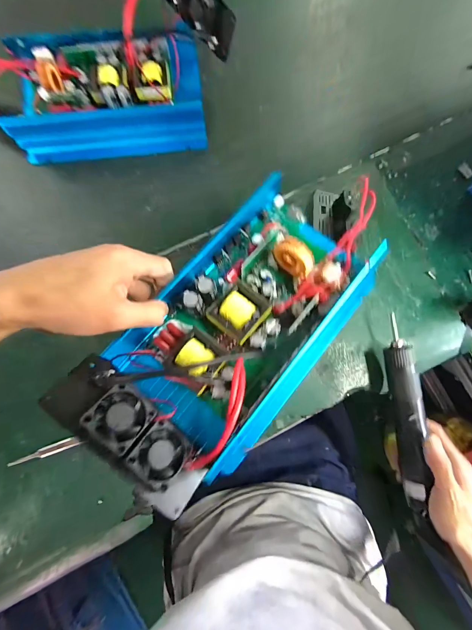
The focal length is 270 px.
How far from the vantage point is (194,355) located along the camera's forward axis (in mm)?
238

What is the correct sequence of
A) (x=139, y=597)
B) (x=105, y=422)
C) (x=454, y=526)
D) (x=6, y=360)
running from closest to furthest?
(x=105, y=422) → (x=454, y=526) → (x=6, y=360) → (x=139, y=597)

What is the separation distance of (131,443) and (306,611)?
0.290m

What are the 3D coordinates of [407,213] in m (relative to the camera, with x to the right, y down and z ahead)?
(0.251, -0.147, 0.391)

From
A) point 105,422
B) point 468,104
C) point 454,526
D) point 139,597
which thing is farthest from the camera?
point 139,597

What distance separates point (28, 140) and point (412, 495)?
2.259ft

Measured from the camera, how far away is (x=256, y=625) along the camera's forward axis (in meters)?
0.258

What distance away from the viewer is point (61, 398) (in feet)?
0.666

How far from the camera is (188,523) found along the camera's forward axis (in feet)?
1.433

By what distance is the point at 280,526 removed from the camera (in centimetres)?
37.4

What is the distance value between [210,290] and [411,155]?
0.392 meters

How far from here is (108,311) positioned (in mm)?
206

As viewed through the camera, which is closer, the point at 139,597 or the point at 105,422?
the point at 105,422

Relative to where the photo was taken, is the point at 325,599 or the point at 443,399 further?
the point at 443,399

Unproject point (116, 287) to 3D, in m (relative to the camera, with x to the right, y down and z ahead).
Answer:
(-0.093, -0.021, 0.213)

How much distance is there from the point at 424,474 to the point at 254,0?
1.473 metres

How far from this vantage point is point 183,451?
0.215 m

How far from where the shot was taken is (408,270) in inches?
14.78

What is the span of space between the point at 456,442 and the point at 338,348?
82.8cm

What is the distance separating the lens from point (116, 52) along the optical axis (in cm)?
38.5

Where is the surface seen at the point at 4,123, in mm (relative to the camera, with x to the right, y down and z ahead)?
(-303, -249, 367)

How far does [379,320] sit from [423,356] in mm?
74

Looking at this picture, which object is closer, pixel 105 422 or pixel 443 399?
pixel 105 422
